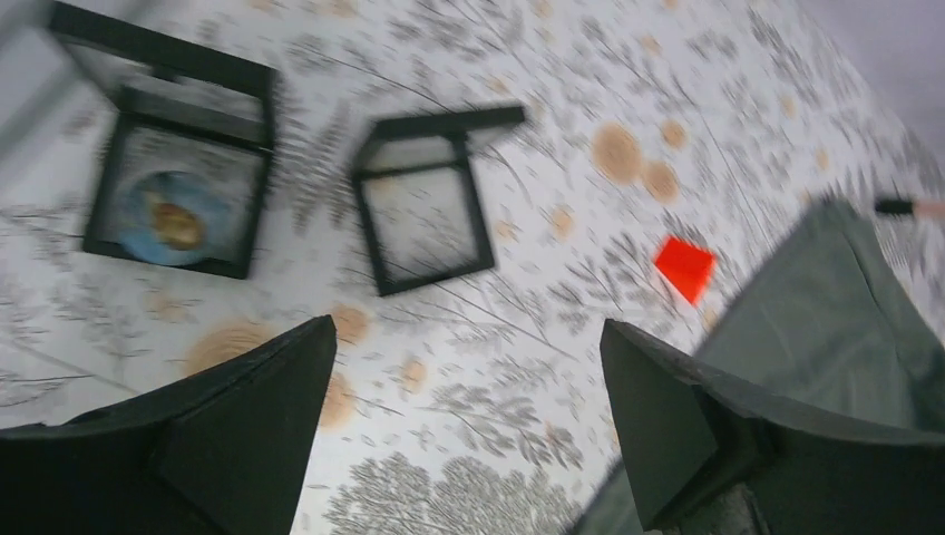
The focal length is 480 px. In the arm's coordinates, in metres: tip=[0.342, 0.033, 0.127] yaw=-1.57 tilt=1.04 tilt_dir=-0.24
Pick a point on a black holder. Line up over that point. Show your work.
Black holder: at (428, 134)
Where the gripper would land: (387, 332)
Error right in the image ≈ -0.002 m
Error up in the image ≈ 0.079 m
Image right, in the arm's axes = (cos(yaw), sin(yaw)) = (cos(-1.57), sin(-1.57)) = (0.001, -1.000)
Image up, in the arm's axes = (-sin(yaw), cos(yaw)) = (1.000, 0.001)
Move = error right × image right + error up × image up = -0.002 × (0.001, -1.000) + 0.079 × (1.000, 0.001) = (0.079, 0.002) m
Goal = tip + move = (0.342, 0.033) + (0.079, 0.002) = (0.421, 0.035) m
Length of the move = √(0.079² + 0.002²) = 0.079 m
Lined up already (within 0.02 m)? 0.079 ≥ 0.02, so no
